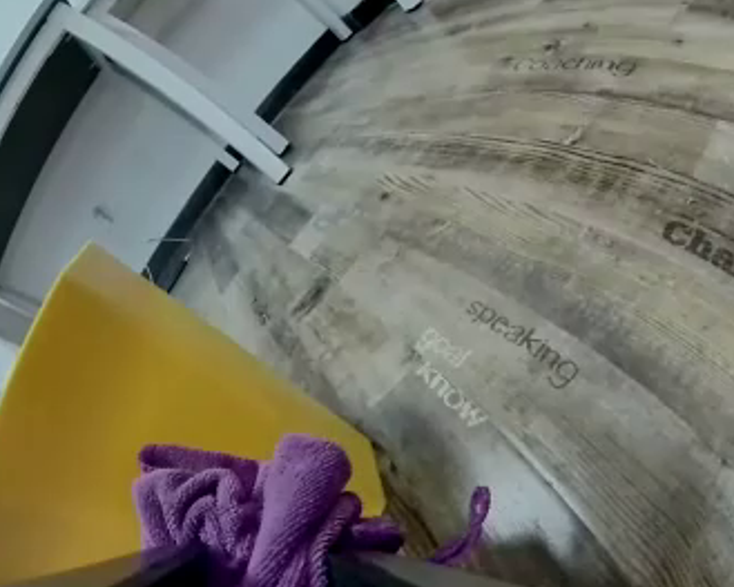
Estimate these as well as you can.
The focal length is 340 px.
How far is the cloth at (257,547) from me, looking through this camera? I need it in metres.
0.074 m
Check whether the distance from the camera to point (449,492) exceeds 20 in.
no
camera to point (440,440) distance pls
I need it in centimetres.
27.7 cm
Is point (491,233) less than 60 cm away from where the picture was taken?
yes
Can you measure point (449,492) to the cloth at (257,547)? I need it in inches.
8.5 in
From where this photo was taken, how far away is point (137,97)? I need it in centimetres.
116.1 cm
